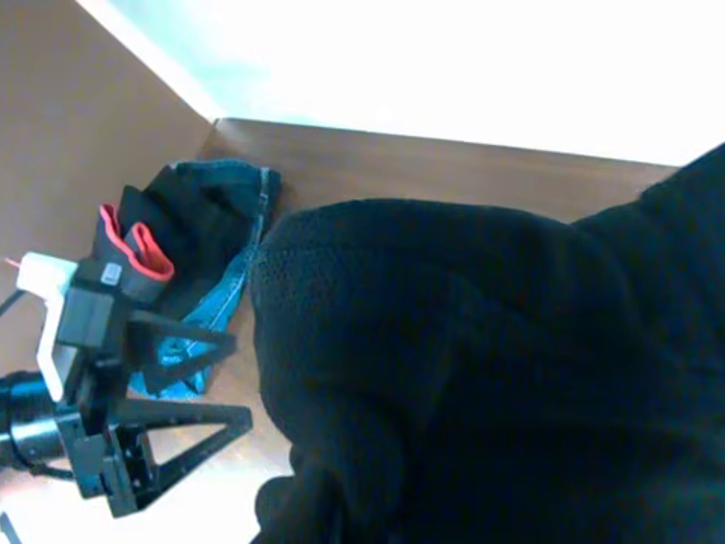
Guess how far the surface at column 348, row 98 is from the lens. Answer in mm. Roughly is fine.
705 mm.
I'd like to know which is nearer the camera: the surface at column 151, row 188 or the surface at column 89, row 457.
The surface at column 89, row 457.
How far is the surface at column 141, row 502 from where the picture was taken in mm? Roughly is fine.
272 mm.
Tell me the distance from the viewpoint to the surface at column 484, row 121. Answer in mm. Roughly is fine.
594 mm.
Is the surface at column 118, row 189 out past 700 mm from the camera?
Yes.
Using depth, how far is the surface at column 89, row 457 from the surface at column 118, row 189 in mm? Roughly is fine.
732 mm.
